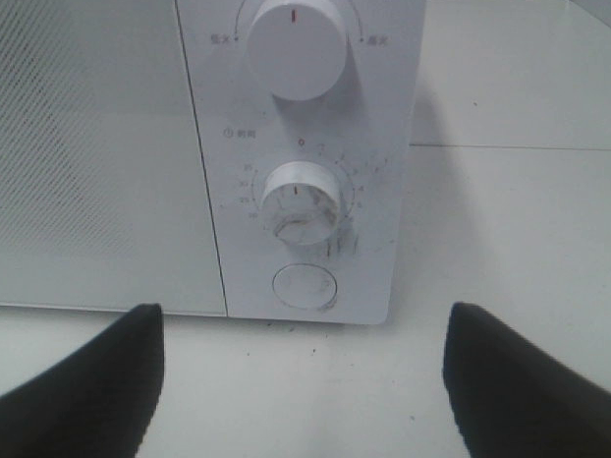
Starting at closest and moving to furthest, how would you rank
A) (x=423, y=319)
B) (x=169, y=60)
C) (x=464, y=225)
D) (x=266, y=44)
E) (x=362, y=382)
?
(x=266, y=44)
(x=169, y=60)
(x=362, y=382)
(x=423, y=319)
(x=464, y=225)

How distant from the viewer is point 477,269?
35.2cm

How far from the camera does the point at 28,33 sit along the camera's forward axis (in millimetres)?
197

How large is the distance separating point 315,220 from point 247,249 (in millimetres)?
53

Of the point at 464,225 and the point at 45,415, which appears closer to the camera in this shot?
the point at 45,415

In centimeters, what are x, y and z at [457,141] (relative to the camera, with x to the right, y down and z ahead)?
(15.6, -9.0, 50.1)

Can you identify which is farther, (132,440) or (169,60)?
(169,60)

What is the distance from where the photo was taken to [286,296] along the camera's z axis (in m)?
0.280

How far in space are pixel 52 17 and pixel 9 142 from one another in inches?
2.72

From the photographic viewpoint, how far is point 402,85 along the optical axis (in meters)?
0.198

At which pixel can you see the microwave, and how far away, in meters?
[383,142], 0.214 meters

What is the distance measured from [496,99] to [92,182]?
48.9 centimetres

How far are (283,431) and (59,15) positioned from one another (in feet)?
0.710

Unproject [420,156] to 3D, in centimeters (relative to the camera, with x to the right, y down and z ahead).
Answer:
(11.3, -7.1, 47.8)

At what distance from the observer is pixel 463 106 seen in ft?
1.851

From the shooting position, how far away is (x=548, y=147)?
490mm

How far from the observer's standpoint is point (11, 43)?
0.200 meters

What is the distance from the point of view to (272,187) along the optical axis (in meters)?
0.216
